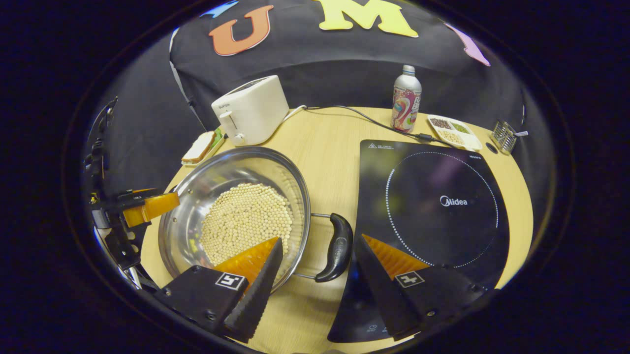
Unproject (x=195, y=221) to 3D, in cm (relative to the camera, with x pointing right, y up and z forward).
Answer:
(-21.7, -8.3, 21.3)

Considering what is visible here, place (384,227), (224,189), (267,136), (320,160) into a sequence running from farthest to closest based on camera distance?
(267,136)
(320,160)
(224,189)
(384,227)

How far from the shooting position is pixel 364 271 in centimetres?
9.1

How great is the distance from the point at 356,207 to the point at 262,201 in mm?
143

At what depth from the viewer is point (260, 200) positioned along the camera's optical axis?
22.9cm

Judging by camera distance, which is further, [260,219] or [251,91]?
[251,91]

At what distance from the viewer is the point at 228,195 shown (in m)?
0.245

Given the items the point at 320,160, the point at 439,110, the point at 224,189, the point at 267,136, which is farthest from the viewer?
the point at 439,110

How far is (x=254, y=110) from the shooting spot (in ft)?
1.027

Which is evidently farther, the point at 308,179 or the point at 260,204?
the point at 308,179

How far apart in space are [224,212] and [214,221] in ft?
0.089

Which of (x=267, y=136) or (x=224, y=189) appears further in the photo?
(x=267, y=136)

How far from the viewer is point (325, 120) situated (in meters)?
0.425

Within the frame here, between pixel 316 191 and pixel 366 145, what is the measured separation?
12.6 cm

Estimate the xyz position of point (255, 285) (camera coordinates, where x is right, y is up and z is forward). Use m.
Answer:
(-0.035, -0.068, 0.067)

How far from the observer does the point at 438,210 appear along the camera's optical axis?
0.154 metres

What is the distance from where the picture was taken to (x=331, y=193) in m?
0.259

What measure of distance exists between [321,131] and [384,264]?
14.53 inches

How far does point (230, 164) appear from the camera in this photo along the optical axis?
9.55 inches

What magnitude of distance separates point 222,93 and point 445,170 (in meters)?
0.871

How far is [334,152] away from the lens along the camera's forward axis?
0.323 m

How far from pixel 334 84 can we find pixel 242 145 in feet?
1.321

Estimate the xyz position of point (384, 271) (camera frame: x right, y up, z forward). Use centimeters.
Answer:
(4.2, -6.3, 7.6)
